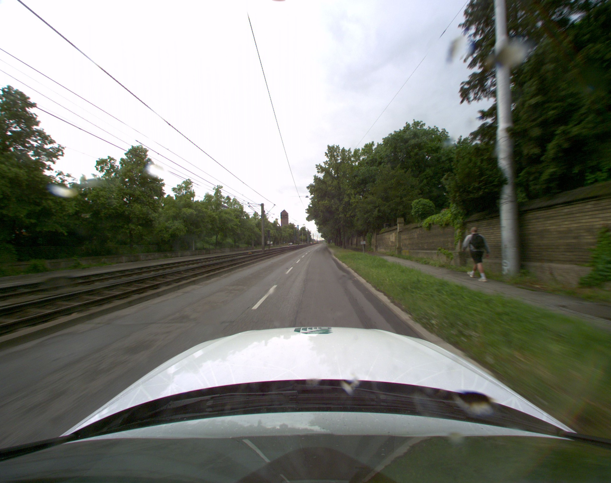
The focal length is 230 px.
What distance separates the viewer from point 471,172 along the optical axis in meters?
7.90

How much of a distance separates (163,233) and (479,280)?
38.4m

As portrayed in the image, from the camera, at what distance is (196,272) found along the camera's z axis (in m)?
12.6

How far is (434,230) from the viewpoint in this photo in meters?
13.0

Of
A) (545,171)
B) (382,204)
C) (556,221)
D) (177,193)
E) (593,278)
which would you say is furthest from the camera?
(177,193)

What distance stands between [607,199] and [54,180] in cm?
3197

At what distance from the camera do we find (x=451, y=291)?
16.2 feet

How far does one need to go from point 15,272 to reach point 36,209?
14.2 ft

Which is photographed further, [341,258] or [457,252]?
[341,258]

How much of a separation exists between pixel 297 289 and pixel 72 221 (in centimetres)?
2668

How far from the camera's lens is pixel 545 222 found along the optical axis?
21.0ft

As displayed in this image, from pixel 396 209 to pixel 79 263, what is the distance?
31.1 m

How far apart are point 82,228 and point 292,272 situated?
90.4 ft

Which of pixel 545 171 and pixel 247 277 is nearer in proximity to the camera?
pixel 545 171

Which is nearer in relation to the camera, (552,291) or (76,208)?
(552,291)

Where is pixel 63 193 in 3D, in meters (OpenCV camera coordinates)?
(-18.68, -3.48, 17.36)

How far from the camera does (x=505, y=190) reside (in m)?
7.17

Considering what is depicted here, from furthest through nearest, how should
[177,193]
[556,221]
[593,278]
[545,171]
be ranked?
[177,193] > [556,221] > [545,171] > [593,278]

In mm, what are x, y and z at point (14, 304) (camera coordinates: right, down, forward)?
(-7850, 1684, 6075)

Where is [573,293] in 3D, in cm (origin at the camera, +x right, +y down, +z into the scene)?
(608, 121, 528)

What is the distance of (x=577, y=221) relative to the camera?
5.59 metres

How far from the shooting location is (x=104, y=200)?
22.4 metres

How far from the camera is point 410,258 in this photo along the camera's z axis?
15.6 m
